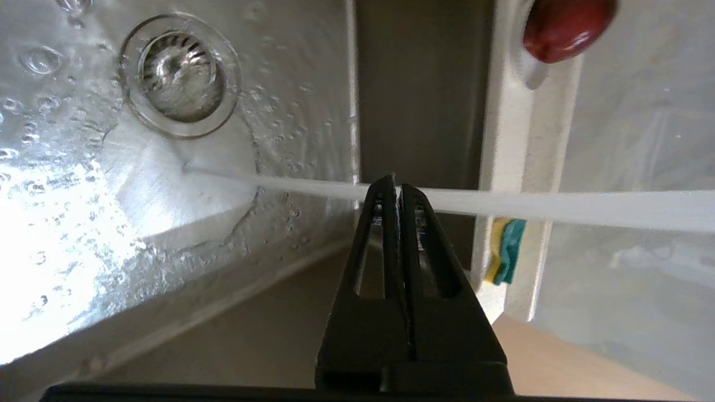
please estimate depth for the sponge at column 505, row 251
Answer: 0.482m.
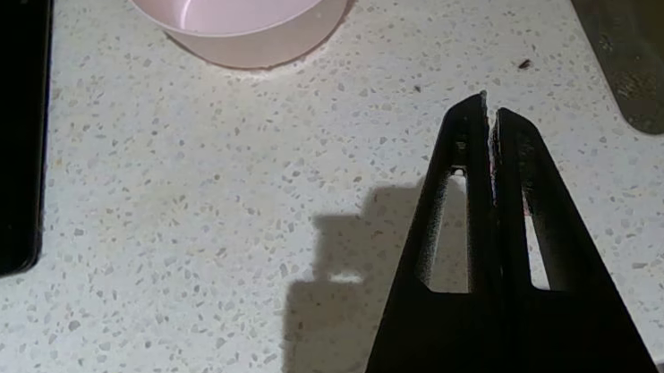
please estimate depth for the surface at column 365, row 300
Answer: 0.262m.
